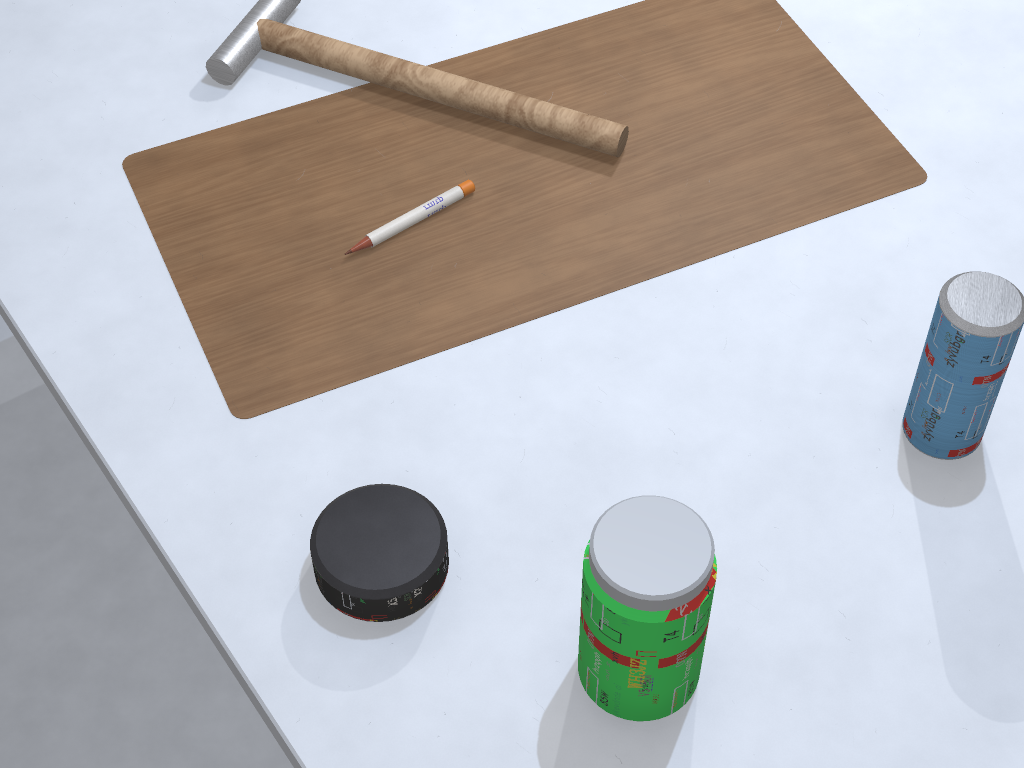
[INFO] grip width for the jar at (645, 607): 0.07m
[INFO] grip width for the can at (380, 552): 0.08m
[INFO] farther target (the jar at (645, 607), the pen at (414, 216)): the pen
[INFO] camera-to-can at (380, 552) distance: 1.01m
